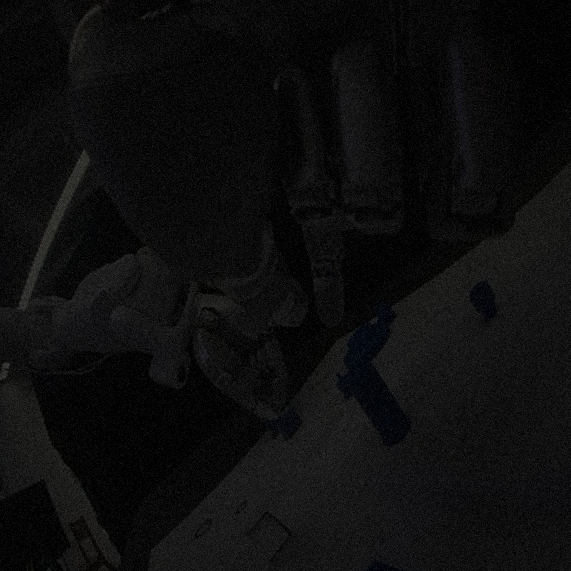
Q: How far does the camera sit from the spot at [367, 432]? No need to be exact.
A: approximately 0.14 m
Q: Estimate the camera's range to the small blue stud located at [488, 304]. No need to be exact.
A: approximately 0.12 m
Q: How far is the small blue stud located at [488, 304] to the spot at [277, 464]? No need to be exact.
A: approximately 0.20 m
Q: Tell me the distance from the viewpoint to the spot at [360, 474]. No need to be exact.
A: approximately 0.12 m
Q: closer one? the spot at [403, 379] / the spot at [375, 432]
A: the spot at [375, 432]
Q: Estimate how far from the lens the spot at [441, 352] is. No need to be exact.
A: approximately 0.14 m
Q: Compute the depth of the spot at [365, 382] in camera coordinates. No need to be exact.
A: approximately 0.12 m
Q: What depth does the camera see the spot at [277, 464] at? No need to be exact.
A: approximately 0.23 m
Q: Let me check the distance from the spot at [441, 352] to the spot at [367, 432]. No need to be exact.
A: approximately 0.06 m
